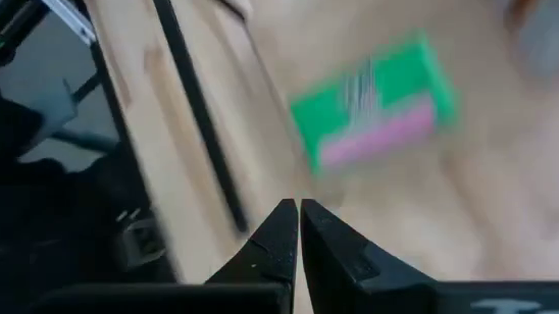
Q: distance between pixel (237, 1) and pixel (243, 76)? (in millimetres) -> About 90 millimetres apart.
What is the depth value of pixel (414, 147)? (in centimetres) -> Depth: 30.1 centimetres.
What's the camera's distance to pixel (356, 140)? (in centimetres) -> Approximately 15.7 centimetres.
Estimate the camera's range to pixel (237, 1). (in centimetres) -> About 38.4 centimetres.
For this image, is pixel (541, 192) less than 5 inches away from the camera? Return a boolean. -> false
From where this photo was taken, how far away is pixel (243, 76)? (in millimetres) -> 377 millimetres.
